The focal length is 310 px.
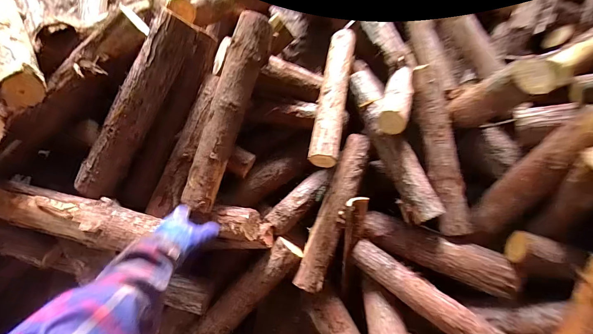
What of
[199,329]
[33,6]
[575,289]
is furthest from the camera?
[33,6]

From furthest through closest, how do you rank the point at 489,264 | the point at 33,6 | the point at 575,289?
the point at 33,6 > the point at 489,264 > the point at 575,289

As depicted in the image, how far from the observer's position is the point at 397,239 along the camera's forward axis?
3.148ft

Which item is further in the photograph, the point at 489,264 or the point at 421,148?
the point at 421,148

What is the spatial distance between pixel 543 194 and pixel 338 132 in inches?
21.72

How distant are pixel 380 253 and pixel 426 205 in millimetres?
203

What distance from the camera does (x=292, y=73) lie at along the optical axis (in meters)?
0.990

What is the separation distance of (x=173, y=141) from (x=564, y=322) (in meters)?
1.067

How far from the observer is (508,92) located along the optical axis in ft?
2.569

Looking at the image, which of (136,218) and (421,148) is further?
(421,148)

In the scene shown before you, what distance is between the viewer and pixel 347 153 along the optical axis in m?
1.010

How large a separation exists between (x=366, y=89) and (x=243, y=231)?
588mm

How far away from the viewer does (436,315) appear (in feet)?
2.775

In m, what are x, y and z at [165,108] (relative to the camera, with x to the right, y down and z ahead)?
(-0.368, -0.164, 0.884)

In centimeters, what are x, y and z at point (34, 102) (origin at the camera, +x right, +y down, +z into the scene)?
(-63.8, -15.6, 76.7)

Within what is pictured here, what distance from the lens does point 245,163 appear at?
0.941 m

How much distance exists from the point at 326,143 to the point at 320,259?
0.350 m

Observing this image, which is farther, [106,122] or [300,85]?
[300,85]

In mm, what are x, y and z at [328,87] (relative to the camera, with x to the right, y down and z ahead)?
(99, -246, 970)

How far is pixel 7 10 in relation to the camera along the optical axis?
916 millimetres

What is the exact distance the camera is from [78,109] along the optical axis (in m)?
0.847

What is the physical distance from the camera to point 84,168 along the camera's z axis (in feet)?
2.671

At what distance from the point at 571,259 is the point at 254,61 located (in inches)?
36.90
